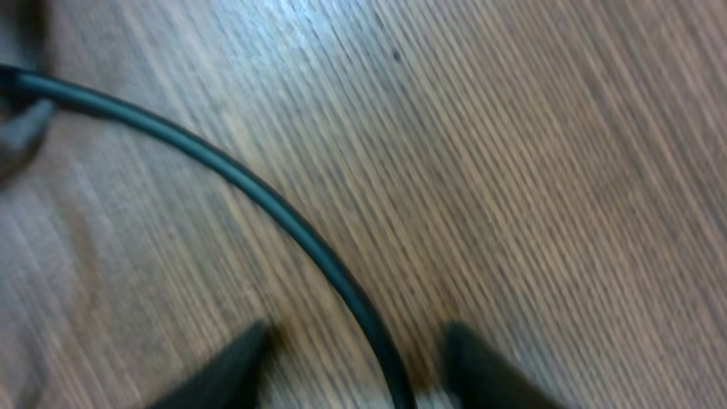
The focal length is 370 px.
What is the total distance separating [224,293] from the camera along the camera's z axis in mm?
99

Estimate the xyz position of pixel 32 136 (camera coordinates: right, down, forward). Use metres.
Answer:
(-0.089, -0.018, 0.099)

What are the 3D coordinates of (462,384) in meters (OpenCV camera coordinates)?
(0.022, 0.039, 0.078)

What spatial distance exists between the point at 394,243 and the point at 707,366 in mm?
89

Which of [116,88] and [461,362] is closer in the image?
[461,362]

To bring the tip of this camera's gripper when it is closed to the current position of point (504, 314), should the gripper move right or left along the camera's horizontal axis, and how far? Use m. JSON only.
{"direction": "right", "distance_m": 0.039}

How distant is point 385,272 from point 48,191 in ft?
0.309

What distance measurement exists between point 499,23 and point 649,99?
0.145ft

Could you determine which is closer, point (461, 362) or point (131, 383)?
point (461, 362)

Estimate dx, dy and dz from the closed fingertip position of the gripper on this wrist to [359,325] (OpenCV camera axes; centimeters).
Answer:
(0.0, -0.2, 0.4)

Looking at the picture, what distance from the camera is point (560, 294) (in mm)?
97

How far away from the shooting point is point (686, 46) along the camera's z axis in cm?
9.5

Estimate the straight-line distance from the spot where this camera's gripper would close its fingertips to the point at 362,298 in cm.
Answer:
1.0

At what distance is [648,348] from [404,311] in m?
0.066

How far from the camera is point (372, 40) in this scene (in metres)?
0.097

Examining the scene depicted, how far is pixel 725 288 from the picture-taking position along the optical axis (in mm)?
97

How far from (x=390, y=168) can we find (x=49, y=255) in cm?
9.6

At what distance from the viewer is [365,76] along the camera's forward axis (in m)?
0.097

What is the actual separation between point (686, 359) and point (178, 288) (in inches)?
5.40

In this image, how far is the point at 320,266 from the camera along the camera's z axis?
97 mm

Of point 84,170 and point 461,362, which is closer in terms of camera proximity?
point 461,362

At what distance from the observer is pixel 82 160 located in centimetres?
9.9

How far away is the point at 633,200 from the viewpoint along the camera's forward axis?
0.316 ft

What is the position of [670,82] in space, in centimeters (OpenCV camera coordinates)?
(8.1, -3.2, 9.5)
